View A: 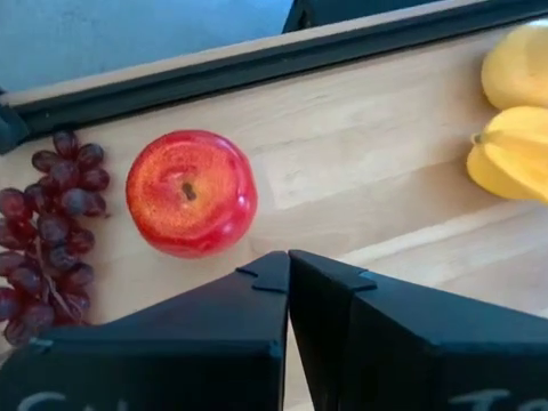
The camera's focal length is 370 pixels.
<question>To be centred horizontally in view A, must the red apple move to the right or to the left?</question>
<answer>right</answer>
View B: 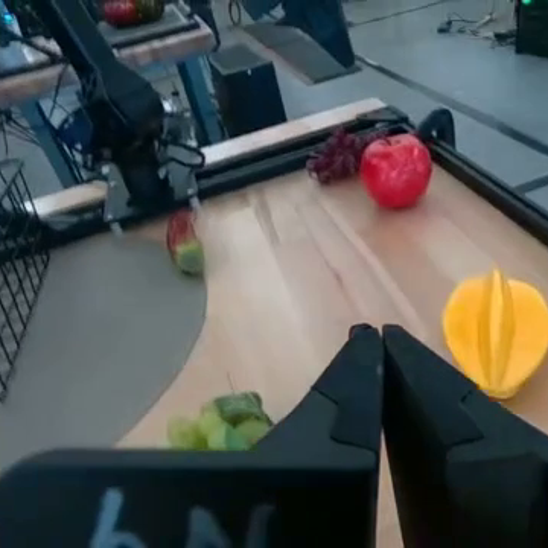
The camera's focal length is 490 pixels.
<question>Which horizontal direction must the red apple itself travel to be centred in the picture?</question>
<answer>left</answer>
